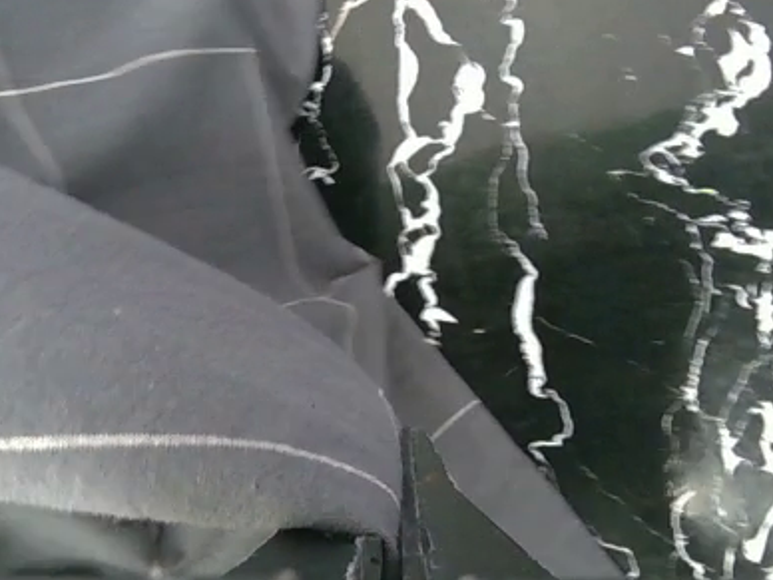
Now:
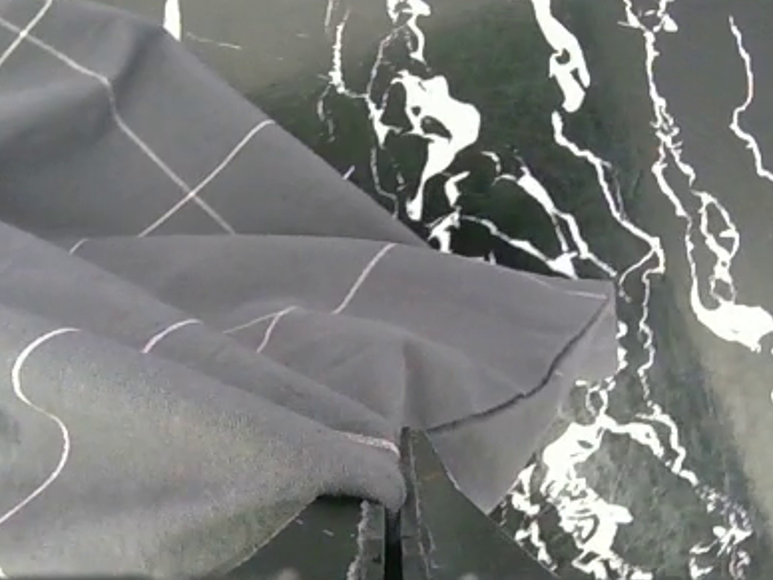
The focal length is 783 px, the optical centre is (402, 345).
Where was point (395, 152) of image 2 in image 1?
[743, 486]
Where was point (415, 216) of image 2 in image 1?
[753, 558]
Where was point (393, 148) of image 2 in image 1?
[741, 481]
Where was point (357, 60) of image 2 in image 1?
[717, 381]
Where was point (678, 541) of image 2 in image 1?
out of view
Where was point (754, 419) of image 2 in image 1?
out of view
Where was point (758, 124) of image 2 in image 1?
out of view
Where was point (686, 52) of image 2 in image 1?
out of view
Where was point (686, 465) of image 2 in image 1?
out of view
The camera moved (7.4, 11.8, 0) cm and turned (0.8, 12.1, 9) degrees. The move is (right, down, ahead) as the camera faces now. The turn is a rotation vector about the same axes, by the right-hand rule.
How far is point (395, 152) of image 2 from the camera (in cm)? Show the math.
Same point in image 1: (743, 486)
Lens distortion: small
With the camera's turn undone = (743, 486) rotated by (-0.8, -12.1, -9) degrees = (578, 448)
Disparity in y = 448 - 152 = 296 px
Pixels from centre = 448 - 345 = 103 px
Depth = (focal length × move down - pixels from centre × move ahead) / disparity = (783 × 11.8 - 103 × 0) / 296 = (9239.4 - 0) / 296 = 9239.4 / 296 = 31.2 cm
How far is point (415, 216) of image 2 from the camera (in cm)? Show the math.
Same point in image 1: (753, 558)
Lens distortion: small
With the camera's turn undone = (753, 558) rotated by (-0.8, -12.1, -9) degrees = (598, 513)
Disparity in y = 513 - 216 = 297 px
Pixels from centre = 513 - 345 = 168 px
Depth = (focal length × move down - pixels from centre × move ahead) / disparity = (783 × 11.8 - 168 × 0) / 297 = (9239.4 - 0) / 297 = 9239.4 / 297 = 31.1 cm
